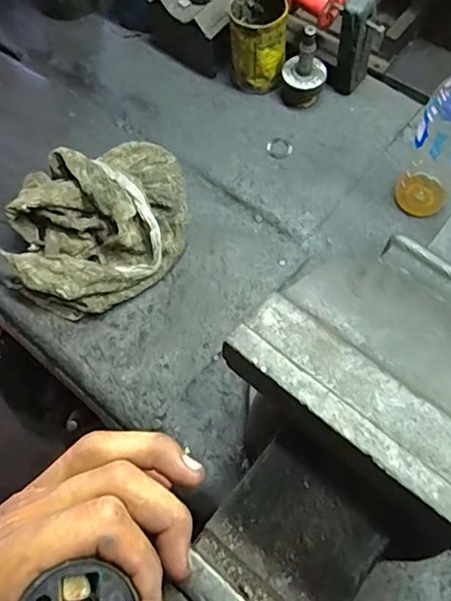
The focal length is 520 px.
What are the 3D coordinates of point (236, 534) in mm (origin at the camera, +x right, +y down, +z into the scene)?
(7, 156, 358)

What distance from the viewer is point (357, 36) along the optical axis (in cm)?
62.7

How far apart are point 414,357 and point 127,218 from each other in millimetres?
371

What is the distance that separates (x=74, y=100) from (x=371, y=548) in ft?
2.214

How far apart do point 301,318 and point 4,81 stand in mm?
684

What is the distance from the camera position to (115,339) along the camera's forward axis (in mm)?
584

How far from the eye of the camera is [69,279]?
1.863ft

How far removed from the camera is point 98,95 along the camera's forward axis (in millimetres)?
738

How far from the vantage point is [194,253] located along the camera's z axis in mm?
635

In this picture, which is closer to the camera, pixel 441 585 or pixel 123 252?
pixel 441 585

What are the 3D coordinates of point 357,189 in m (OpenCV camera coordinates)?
(0.171, -0.145, 0.673)

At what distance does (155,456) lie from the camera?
0.242m

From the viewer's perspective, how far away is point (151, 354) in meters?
0.578

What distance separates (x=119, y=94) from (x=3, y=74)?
0.622 ft

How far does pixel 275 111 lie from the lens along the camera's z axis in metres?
0.716

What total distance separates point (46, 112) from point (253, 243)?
1.165 feet

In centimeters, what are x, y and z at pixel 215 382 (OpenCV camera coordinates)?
(-1.1, 8.6, 55.8)

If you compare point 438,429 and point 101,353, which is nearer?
point 438,429

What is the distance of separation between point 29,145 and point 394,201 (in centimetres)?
49.7

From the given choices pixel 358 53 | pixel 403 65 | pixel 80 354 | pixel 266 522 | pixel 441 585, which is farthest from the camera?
pixel 403 65

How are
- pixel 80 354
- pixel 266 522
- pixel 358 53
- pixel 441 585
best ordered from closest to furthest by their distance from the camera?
pixel 266 522, pixel 441 585, pixel 80 354, pixel 358 53

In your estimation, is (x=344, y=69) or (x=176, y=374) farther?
(x=344, y=69)

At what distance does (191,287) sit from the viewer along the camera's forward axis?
62.1 centimetres
